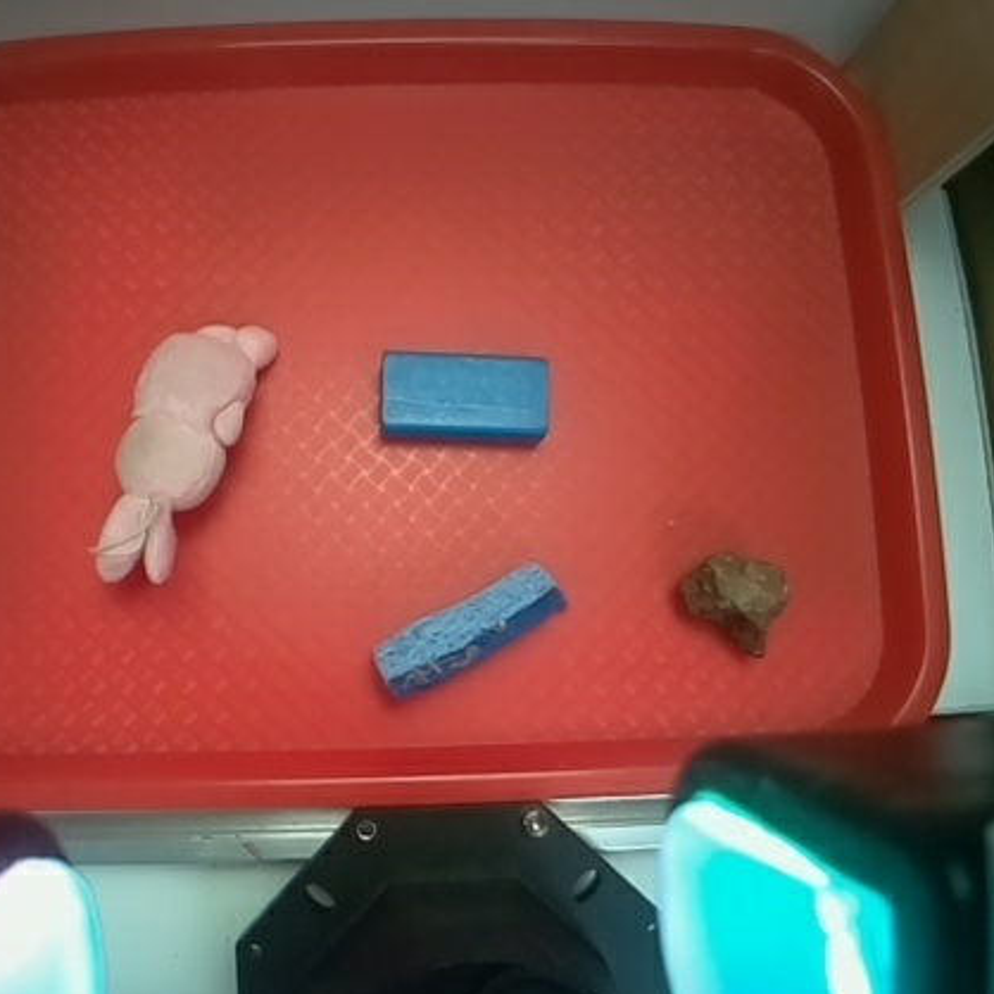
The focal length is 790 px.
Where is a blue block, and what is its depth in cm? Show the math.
Pixel: (464, 395)
Endpoints: (380, 395), (549, 401)
Span in the image = √((549 − 380)² + (401 − 395)²) = 169 px
Real span ≈ 6.4 cm
Distance from the camera = focal length × real span / span in the image = 790 × 6.4 / 169 = 29.9 cm
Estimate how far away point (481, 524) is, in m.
0.301
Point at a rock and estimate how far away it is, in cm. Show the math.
Pixel: (735, 600)
Endpoints: (697, 566), (775, 620)
Span in the image = √((775 − 697)² + (620 − 566)²) = 95 px
Real span ≈ 3.4 cm
Distance from the camera = focal length × real span / span in the image = 790 × 3.4 / 95 = 28.3 cm
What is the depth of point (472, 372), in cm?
29.7
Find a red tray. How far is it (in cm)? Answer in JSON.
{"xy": [379, 771], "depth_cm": 27.8}
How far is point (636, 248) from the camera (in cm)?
31.4
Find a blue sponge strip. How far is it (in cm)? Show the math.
Pixel: (469, 626)
Endpoints: (381, 678), (557, 585)
Span in the image = √((557 − 381)² + (678 − 585)²) = 199 px
Real span ≈ 7.3 cm
Distance from the camera = focal length × real span / span in the image = 790 × 7.3 / 199 = 29.0 cm
